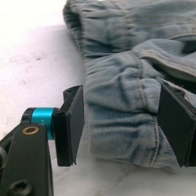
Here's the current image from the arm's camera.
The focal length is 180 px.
Taking depth into account, the shorts at pixel [129, 101] and the spot at [125, 140] are 27 mm apart.
The shorts at pixel [129, 101] sits 125 mm from the camera.
The distance separating the spot at [117, 61] and the spot at [71, 55] is roughly 80 mm.
